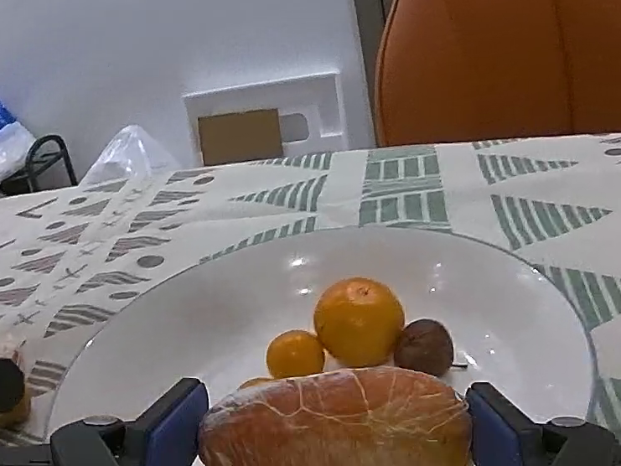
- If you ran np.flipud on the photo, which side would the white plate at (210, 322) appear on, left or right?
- Left
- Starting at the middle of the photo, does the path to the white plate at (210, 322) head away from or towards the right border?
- Away from
